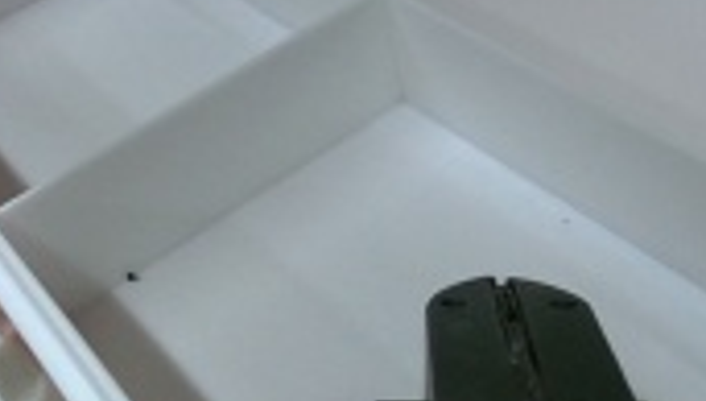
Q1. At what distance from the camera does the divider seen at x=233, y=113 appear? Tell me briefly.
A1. From where the picture was taken, the divider seen at x=233, y=113 is about 15.1 centimetres away.

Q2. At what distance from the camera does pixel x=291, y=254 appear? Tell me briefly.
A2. From where the picture was taken, pixel x=291, y=254 is about 15.4 centimetres away.

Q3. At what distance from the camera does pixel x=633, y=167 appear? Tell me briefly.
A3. From where the picture was taken, pixel x=633, y=167 is about 12.2 centimetres away.

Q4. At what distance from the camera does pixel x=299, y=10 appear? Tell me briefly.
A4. From where the picture was taken, pixel x=299, y=10 is about 19.5 centimetres away.

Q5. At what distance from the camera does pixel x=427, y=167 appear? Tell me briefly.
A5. From where the picture was taken, pixel x=427, y=167 is about 16.2 centimetres away.

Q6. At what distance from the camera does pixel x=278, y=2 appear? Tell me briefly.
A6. From where the picture was taken, pixel x=278, y=2 is about 20.2 centimetres away.

